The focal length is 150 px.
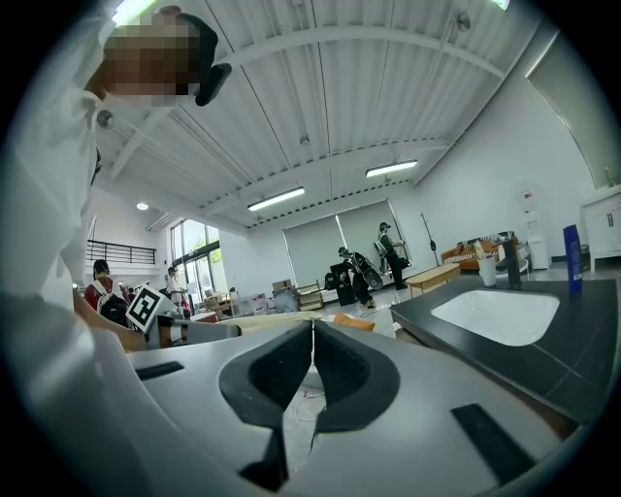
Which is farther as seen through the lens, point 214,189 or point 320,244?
point 320,244

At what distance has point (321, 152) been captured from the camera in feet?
7.363

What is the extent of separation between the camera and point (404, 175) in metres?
3.621

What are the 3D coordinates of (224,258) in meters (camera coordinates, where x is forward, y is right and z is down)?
(4.794, -3.216, 0.340)

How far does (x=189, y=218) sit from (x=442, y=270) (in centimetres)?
481.3

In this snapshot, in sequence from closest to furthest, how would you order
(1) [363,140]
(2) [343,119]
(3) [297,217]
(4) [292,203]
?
(2) [343,119] < (1) [363,140] < (4) [292,203] < (3) [297,217]

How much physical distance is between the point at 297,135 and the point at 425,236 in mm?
4432

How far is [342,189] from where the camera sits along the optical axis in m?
3.838

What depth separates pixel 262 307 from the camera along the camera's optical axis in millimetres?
3858

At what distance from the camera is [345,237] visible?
4.473 metres

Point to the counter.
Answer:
[574, 343]

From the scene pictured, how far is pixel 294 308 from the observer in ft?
12.100

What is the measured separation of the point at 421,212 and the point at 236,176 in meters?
5.082

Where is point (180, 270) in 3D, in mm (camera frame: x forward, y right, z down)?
(5380, -6167, 979)

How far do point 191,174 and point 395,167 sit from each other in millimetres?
3642

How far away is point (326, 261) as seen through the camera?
177.39 inches

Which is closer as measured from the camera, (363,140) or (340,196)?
(363,140)

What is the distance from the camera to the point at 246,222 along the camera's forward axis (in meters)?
4.245
